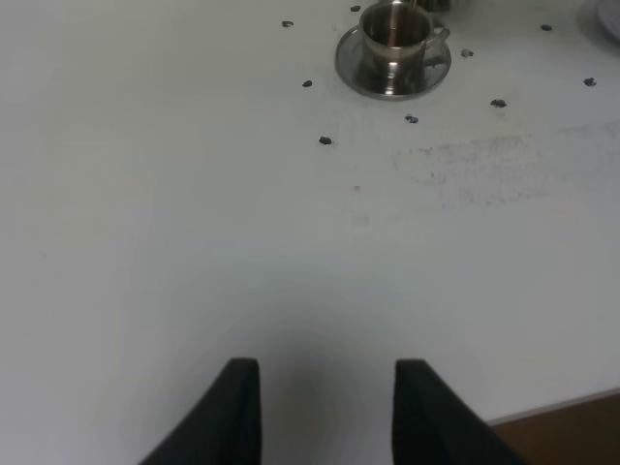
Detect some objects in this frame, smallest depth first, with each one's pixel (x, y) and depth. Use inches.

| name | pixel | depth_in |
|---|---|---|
| metal cup | [396, 34] | 18.5 |
| grey plate | [437, 61] | 18.7 |

